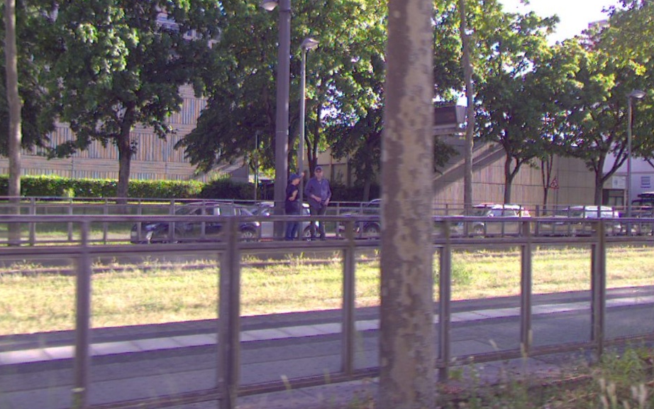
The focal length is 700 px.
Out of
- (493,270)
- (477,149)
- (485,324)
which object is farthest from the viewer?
(477,149)

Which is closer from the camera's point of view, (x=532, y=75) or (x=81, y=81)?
(x=81, y=81)

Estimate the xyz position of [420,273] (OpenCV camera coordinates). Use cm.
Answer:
(41, 29, 315)

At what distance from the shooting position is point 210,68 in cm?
2883

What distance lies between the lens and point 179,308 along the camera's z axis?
26.3 feet

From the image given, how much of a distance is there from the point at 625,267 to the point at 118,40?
17.3m

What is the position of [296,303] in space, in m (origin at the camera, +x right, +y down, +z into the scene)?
(-0.38, 1.16, 8.56)

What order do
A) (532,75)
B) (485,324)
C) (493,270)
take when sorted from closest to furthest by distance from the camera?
(485,324) → (493,270) → (532,75)

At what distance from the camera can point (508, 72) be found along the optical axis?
4616 cm

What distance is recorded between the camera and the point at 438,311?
13.7 ft

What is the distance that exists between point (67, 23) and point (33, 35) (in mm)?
10294

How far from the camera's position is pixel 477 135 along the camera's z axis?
4717cm

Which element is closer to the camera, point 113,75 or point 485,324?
point 485,324

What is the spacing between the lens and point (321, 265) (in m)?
13.3

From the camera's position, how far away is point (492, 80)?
38.7 m

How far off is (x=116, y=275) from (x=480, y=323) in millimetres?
6785

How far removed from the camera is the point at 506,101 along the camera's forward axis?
129 feet

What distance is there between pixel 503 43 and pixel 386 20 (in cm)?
3734

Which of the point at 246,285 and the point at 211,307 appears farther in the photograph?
the point at 246,285

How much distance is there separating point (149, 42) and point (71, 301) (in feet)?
81.6

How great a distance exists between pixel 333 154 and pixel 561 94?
1433cm

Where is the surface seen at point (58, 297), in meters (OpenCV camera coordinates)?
(-3.36, 1.12, 8.56)

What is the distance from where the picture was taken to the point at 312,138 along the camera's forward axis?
4898 centimetres
